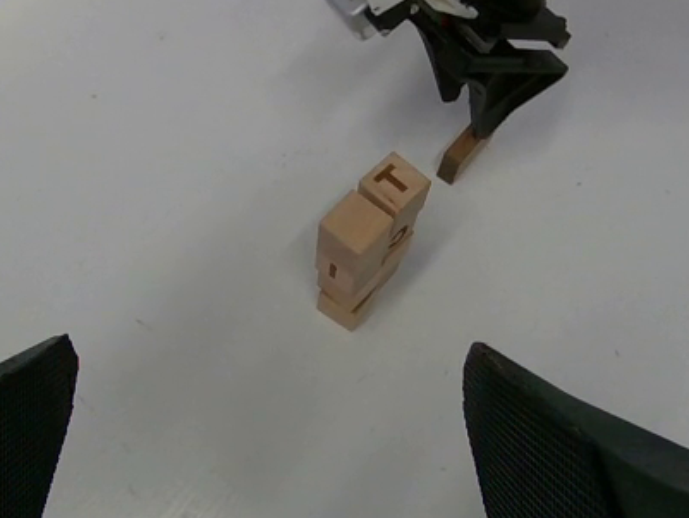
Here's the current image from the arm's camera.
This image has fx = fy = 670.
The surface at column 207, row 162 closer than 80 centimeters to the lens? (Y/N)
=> Y
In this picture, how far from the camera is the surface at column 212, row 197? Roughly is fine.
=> Approximately 50 centimeters
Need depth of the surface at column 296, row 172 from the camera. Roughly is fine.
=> Approximately 52 centimeters
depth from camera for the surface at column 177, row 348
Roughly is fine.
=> Approximately 45 centimeters
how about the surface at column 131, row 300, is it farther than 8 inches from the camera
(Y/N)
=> Y
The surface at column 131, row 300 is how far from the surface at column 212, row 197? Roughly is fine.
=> Approximately 10 centimeters
